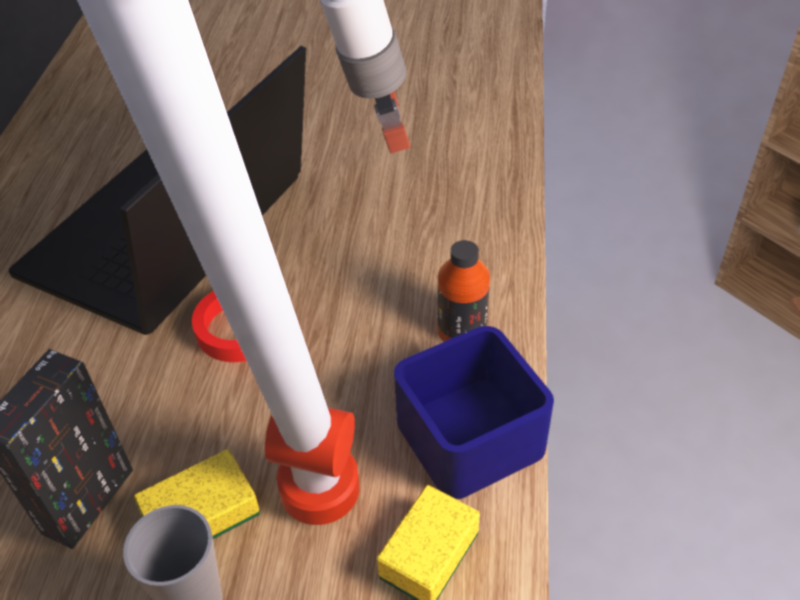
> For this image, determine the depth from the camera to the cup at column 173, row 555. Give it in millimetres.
798 mm
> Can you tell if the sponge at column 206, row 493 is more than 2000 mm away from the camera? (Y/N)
N
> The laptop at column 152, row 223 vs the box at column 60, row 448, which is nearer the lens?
The box
